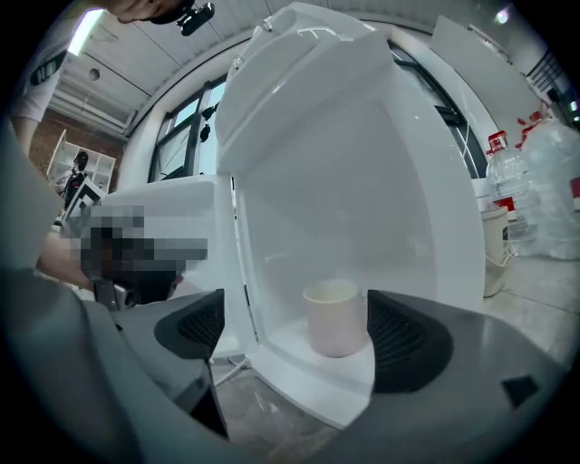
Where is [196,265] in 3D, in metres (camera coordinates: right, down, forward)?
(-0.184, 0.076, 0.231)

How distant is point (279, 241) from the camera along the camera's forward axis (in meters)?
0.259

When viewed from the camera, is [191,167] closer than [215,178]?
No

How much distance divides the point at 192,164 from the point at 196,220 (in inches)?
54.16

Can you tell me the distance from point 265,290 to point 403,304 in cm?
21.8

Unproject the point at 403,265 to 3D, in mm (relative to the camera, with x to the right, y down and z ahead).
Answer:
(215, 76, 211)

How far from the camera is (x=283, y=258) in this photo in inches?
10.10

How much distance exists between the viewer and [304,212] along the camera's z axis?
0.944 feet

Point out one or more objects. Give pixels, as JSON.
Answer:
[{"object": "pale cup", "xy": [335, 317]}]

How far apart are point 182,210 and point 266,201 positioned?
16.7 cm

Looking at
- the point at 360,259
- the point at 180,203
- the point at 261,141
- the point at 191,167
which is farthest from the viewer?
the point at 191,167

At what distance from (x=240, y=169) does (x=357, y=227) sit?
0.253 m

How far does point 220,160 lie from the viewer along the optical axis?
0.205 m

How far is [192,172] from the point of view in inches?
45.15

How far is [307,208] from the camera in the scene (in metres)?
0.288

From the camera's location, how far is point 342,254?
28.3 centimetres

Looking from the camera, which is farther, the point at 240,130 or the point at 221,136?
the point at 221,136

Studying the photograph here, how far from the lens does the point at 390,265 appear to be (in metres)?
0.230
